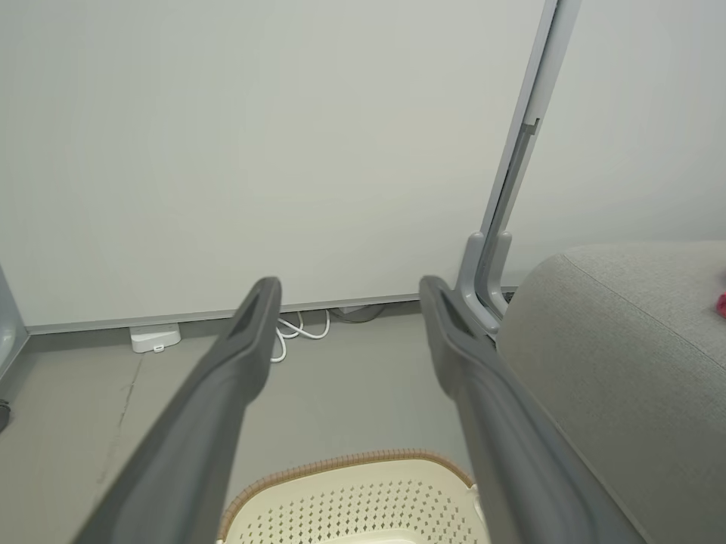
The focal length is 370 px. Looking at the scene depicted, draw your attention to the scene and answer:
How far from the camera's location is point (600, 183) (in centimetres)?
89.7

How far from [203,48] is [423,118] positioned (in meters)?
0.386

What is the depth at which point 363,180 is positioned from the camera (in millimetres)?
713

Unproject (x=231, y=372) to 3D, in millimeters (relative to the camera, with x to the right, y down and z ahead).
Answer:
(-26, 20, 74)

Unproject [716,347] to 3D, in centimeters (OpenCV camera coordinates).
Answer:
(38.5, 8.2, 39.1)

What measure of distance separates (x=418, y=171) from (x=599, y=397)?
0.490m

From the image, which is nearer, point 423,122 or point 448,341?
point 448,341

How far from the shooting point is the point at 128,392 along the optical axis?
26.17 inches

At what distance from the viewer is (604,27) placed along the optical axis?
68.6 centimetres

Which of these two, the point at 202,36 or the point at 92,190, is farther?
the point at 92,190

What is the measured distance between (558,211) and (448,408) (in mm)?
555

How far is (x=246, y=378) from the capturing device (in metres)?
0.079

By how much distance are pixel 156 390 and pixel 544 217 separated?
0.925m

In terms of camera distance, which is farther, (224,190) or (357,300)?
(357,300)

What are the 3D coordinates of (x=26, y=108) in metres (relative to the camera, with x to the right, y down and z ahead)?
(-0.483, -0.235, 0.500)

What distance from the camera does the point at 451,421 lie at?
0.691 metres

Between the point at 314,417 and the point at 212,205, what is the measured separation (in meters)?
0.421

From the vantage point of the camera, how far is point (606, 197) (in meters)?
0.929

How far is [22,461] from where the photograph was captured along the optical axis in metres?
0.535

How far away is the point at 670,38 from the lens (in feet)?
2.412

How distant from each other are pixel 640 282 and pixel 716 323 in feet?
0.322

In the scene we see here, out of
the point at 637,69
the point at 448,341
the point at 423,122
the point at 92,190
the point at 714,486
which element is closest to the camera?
the point at 448,341

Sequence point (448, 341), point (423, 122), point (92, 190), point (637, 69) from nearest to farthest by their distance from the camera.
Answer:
point (448, 341), point (92, 190), point (423, 122), point (637, 69)
